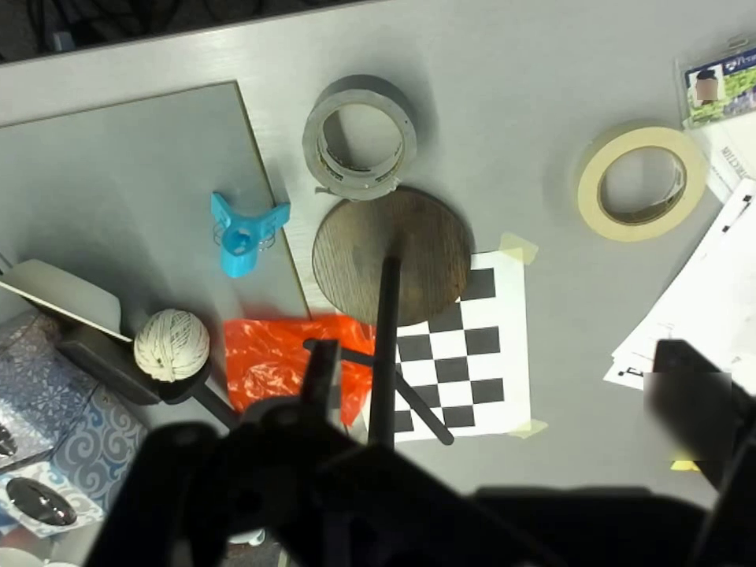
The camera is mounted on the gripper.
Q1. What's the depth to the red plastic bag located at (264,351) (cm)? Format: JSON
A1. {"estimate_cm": 68.6}

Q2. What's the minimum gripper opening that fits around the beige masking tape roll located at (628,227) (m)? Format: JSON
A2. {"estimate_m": 0.116}

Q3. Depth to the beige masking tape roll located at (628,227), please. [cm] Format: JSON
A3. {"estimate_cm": 57.2}

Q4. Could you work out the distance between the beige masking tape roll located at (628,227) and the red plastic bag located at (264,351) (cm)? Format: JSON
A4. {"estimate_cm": 42.3}

